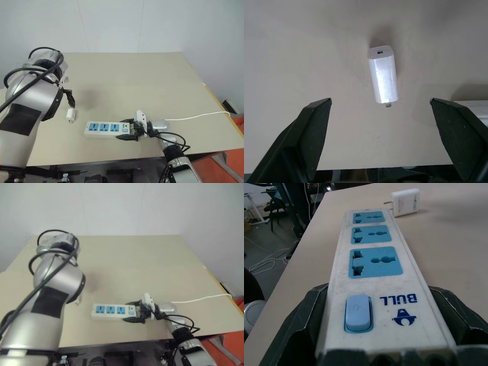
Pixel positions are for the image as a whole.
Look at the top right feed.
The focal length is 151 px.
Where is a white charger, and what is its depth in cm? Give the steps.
Location: (383, 79)
Opposite edges: (372, 78), (396, 74)
Span in pixels = sqrt((396 - 372)**2 + (78 - 74)**2) = 24 px
True span ~ 2.1 cm
Distance from the camera = focal length * true span / span in pixels = 151 * 2.1 / 24 = 13.2 cm
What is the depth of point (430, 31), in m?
0.139
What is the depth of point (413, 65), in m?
0.160
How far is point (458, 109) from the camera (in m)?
0.075
